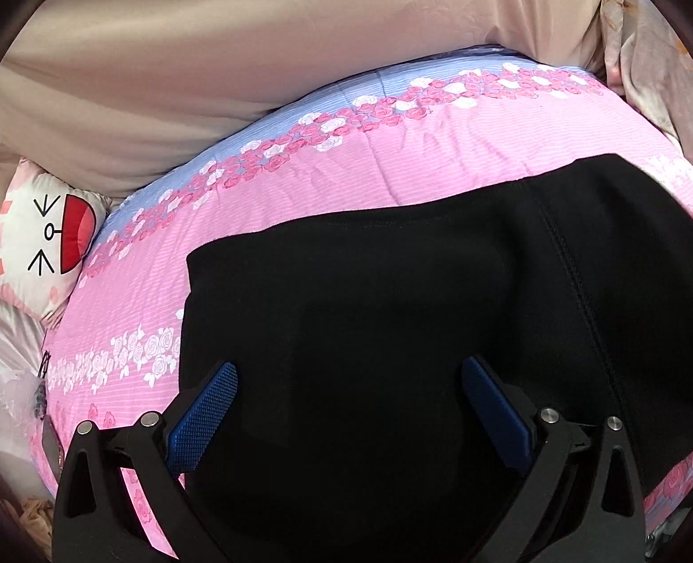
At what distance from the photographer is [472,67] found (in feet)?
1.109

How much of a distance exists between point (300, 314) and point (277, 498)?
12.4 cm

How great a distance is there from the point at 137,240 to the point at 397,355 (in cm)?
45.2

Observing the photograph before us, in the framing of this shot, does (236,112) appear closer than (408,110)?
No

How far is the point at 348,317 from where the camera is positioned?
177mm

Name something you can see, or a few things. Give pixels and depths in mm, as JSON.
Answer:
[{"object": "pink rose bedspread", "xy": [348, 168], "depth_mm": 270}]

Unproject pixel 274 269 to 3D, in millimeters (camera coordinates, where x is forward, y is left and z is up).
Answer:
(214, 57, 10)

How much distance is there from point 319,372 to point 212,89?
45.0 cm

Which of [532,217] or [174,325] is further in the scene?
[174,325]

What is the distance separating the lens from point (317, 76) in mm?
365

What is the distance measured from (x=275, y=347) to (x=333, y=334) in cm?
4.1

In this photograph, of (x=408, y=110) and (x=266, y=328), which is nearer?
(x=266, y=328)

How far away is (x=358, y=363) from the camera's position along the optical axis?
0.520 ft

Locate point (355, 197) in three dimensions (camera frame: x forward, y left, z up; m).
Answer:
(0.241, -0.008, 0.076)

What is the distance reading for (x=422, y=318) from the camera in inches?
6.49

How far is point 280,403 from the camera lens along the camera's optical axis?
0.499ft

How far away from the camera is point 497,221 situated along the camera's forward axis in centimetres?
18.5

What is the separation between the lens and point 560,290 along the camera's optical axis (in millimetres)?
146
